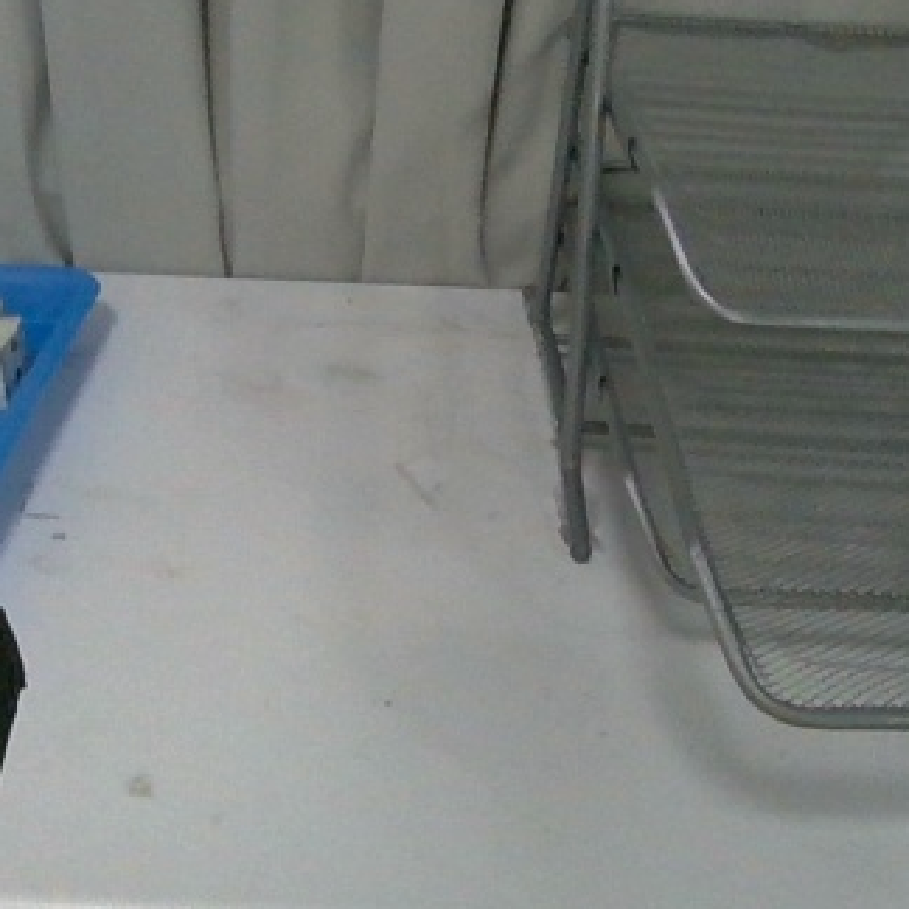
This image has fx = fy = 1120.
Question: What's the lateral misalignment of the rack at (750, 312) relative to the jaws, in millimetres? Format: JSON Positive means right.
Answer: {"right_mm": 130}

